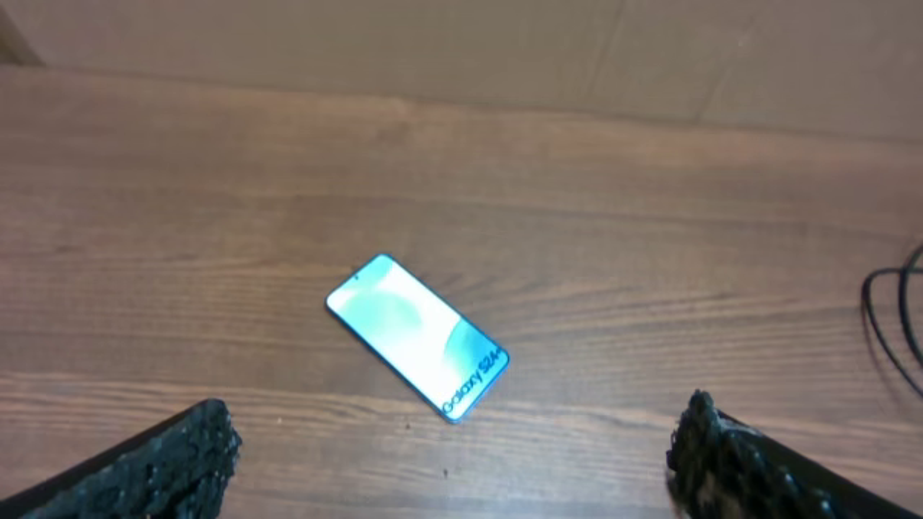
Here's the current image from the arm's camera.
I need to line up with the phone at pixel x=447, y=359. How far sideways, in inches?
Something like 0.5 inches left.
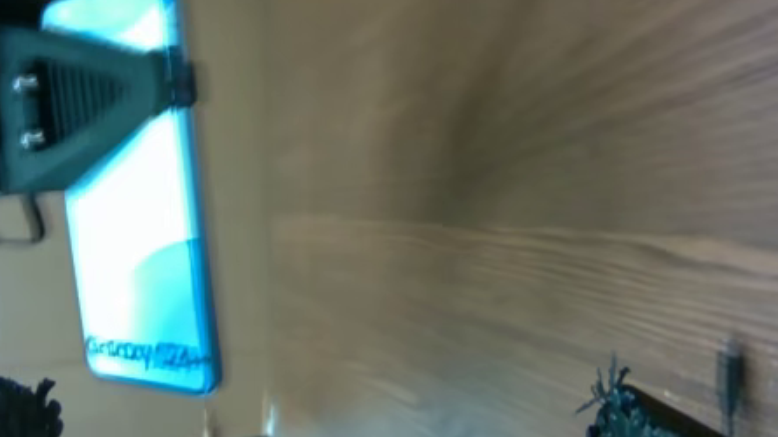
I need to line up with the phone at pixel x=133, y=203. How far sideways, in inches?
Something like 2.8 inches left.
